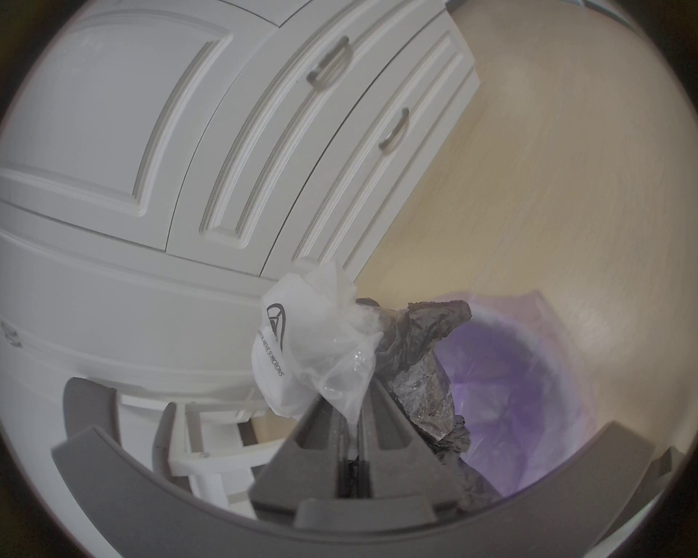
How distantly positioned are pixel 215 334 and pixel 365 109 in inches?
22.19

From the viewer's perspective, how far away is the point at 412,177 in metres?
0.424

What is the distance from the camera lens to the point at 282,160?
26.2 cm

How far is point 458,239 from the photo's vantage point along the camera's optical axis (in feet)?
1.174

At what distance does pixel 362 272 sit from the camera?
52.7 centimetres

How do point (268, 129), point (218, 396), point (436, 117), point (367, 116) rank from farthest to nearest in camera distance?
point (218, 396) > point (436, 117) > point (367, 116) > point (268, 129)

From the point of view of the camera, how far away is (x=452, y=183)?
1.260 feet

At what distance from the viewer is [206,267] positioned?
0.293 meters

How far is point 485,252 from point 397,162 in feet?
0.875

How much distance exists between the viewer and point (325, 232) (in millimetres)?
388

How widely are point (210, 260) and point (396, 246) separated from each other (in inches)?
16.16

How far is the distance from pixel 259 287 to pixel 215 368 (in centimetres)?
30.6

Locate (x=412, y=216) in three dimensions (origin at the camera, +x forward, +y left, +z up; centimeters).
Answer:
(44.7, -16.0, 15.7)

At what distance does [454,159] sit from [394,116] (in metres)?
0.194

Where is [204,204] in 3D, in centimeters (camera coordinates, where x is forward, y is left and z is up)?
(23.6, 22.5, 11.6)

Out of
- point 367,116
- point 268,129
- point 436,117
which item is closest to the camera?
point 268,129

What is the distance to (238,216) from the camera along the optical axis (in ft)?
0.912

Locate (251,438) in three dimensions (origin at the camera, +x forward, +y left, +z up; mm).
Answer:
(766, 536, -867)

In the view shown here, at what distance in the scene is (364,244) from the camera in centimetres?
47.2

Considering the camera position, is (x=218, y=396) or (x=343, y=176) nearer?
(x=343, y=176)

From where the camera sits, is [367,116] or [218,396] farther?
[218,396]

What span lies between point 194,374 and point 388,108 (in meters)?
0.795

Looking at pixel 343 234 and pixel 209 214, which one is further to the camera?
pixel 343 234
